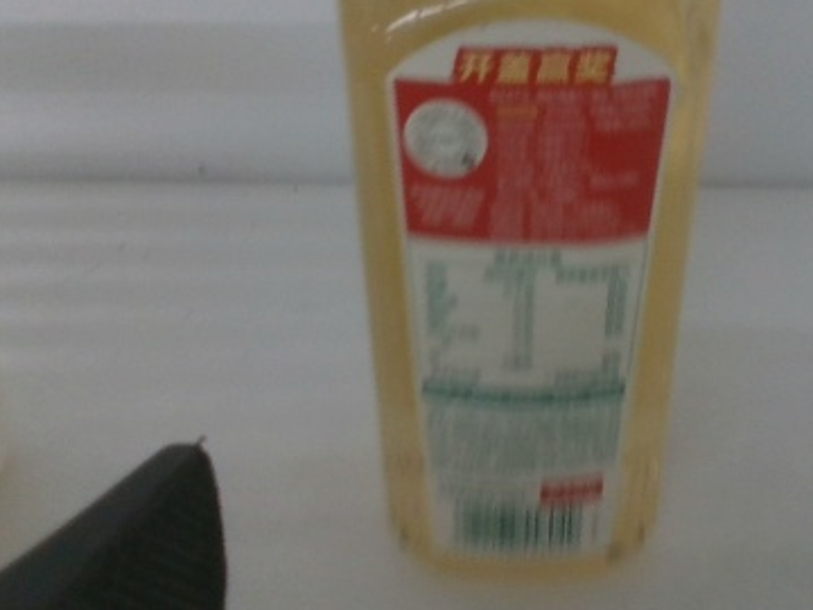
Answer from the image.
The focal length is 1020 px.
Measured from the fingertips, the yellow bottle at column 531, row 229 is 0.055 m away.
